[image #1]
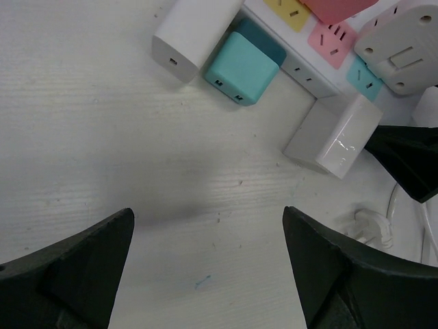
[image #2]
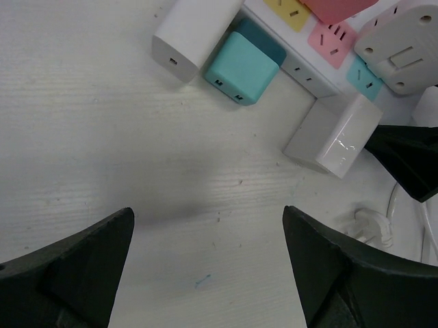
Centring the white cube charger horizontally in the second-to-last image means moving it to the left.
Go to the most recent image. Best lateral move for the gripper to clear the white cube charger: left.
